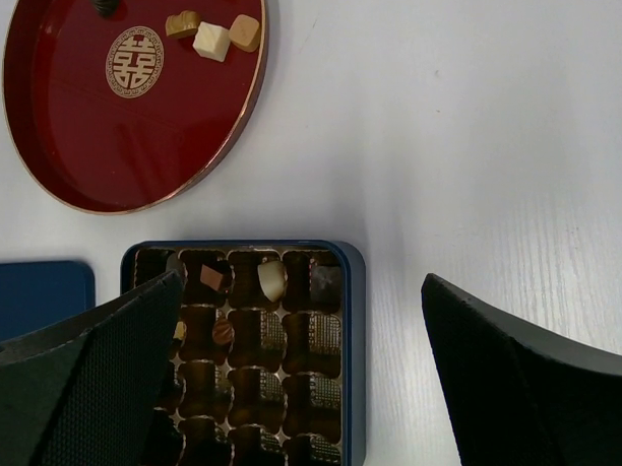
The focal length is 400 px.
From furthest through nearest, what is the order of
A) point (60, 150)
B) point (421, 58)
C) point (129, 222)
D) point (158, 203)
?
point (60, 150), point (129, 222), point (158, 203), point (421, 58)

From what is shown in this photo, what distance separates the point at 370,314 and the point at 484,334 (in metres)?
0.21

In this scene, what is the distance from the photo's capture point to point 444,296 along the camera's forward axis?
12.6 cm

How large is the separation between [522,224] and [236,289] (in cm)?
20.9

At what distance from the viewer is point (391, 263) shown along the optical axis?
11.86 inches

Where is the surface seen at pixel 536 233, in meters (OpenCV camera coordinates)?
(0.154, 0.000, 0.271)

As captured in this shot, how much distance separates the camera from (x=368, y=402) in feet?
1.00

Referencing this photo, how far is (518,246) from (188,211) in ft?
0.89

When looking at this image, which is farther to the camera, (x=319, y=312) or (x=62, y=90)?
(x=62, y=90)

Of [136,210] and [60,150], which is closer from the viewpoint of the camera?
[136,210]

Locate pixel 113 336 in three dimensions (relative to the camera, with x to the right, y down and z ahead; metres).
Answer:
(-0.048, 0.025, 0.096)

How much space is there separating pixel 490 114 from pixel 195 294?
0.26m

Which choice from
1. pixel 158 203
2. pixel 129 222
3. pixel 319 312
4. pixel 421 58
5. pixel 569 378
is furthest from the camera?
pixel 129 222

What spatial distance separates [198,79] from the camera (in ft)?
1.17

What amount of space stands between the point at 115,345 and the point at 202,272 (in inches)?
8.51

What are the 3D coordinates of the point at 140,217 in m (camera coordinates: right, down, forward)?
(-0.162, -0.014, 0.376)

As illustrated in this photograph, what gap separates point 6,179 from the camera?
1.431ft

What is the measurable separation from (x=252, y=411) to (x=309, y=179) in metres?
0.19

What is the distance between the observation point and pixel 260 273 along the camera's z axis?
30.1 centimetres

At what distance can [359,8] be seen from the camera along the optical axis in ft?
1.03

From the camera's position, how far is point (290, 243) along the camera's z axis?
267 millimetres

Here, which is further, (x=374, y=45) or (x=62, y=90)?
(x=62, y=90)

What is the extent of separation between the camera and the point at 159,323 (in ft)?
0.41
